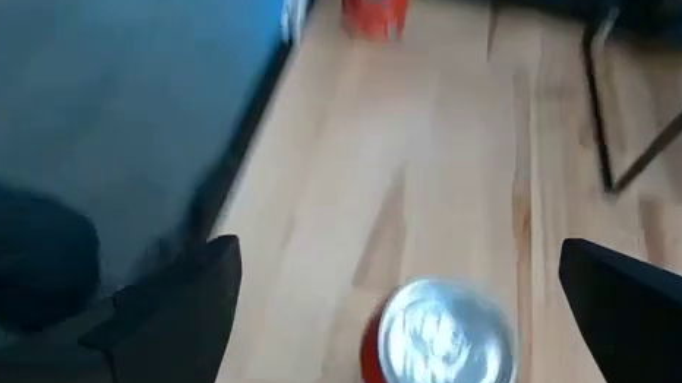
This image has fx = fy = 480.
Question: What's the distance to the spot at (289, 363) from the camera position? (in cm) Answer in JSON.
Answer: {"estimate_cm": 29.8}

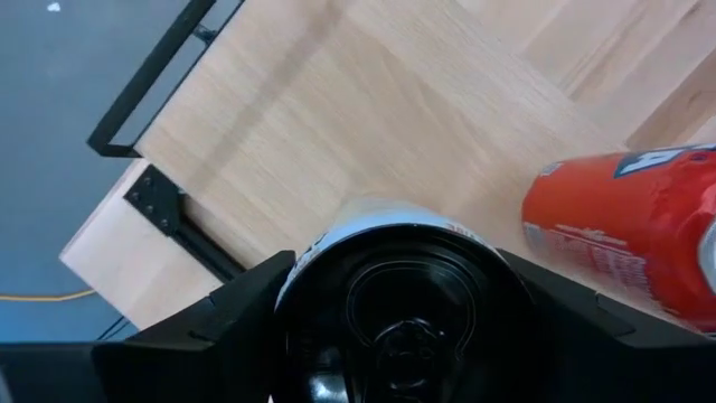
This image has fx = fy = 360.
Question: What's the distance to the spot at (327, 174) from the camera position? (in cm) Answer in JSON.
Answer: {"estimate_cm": 22.5}

